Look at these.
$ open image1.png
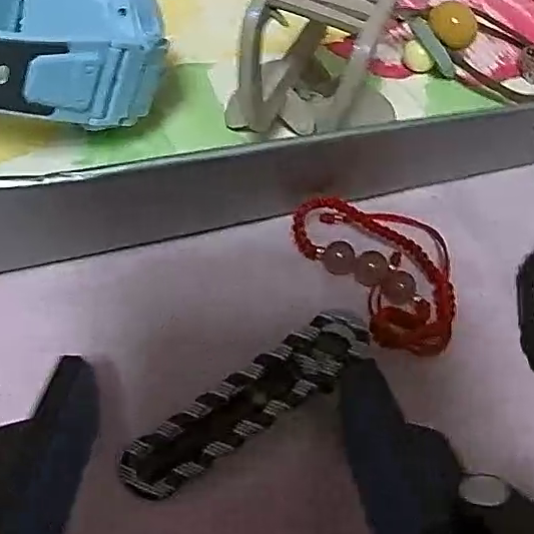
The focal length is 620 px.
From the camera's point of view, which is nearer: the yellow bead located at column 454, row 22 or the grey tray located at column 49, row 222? The grey tray.
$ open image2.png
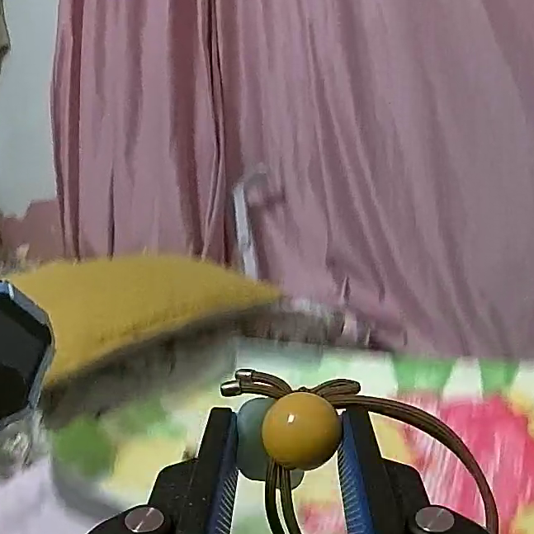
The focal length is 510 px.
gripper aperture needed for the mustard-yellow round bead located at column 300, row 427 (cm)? ~1.8 centimeters.
